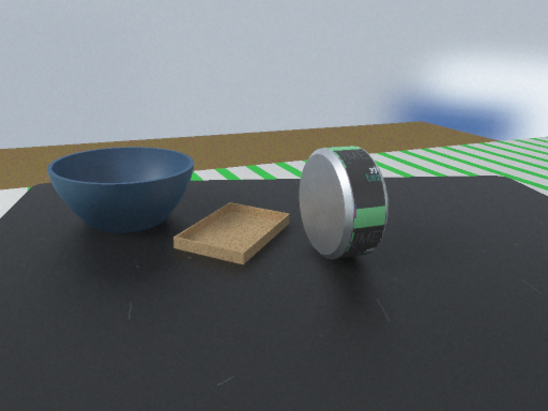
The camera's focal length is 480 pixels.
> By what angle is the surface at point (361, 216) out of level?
83 deg
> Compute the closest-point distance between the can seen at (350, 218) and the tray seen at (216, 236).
2 cm
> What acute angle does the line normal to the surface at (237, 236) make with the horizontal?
90 deg
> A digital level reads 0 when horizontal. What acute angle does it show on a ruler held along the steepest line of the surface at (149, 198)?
69 deg
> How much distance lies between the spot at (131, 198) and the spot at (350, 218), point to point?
17 cm
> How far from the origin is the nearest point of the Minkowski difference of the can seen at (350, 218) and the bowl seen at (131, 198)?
10 cm
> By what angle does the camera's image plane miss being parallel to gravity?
20 deg
